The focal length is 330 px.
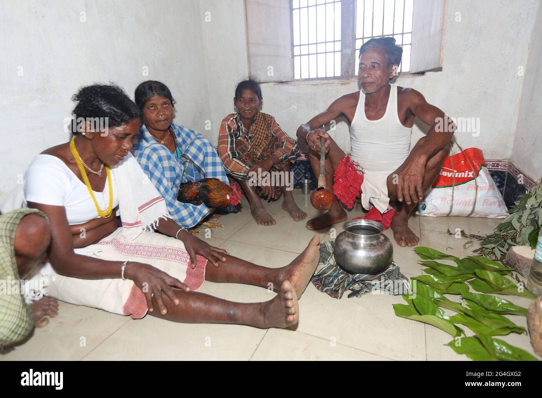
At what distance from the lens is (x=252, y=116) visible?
3439 millimetres

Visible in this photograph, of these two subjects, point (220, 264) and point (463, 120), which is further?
point (463, 120)

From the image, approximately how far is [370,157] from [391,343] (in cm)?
173

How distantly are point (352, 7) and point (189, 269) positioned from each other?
330 centimetres

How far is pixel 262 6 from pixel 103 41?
1.95m

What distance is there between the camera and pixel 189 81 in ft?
13.1

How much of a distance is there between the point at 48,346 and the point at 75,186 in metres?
0.83

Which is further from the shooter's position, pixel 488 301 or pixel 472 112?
pixel 472 112

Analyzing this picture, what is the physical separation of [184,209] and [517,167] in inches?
122

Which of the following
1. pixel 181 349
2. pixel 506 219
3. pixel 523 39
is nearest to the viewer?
pixel 181 349

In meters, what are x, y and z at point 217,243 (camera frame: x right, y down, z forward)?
(-0.47, 0.39, 2.84)

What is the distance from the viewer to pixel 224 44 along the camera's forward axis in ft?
13.5

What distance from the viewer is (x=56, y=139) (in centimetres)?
252

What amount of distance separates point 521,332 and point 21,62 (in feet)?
11.1

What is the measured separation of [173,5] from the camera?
11.8ft

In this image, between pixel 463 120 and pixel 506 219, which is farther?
pixel 463 120

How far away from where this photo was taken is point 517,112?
3.15 meters

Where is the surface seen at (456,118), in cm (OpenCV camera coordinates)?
(190, -83, 334)

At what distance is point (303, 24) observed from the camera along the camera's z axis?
3891 millimetres

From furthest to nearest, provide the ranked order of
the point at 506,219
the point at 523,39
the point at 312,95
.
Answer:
the point at 312,95
the point at 523,39
the point at 506,219

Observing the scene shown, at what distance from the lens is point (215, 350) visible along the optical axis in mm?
1611

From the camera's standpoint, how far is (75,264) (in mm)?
1658

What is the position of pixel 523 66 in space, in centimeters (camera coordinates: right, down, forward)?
(235, -124, 303)
